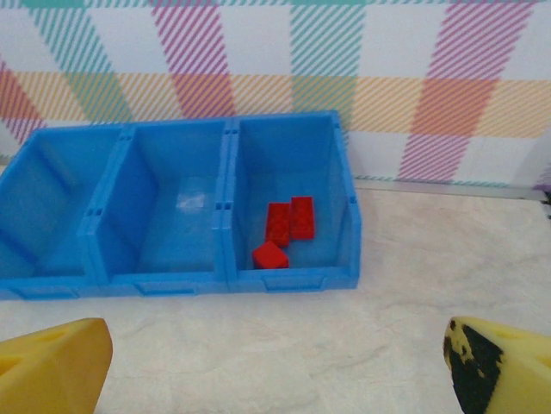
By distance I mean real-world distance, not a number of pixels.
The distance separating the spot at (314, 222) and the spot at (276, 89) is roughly 0.195m.
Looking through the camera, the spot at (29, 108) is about 0.570m away.
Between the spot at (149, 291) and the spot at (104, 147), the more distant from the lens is the spot at (104, 147).
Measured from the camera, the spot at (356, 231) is 0.365m away.
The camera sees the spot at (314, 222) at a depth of 0.474m.
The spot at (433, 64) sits 0.420m from the camera.
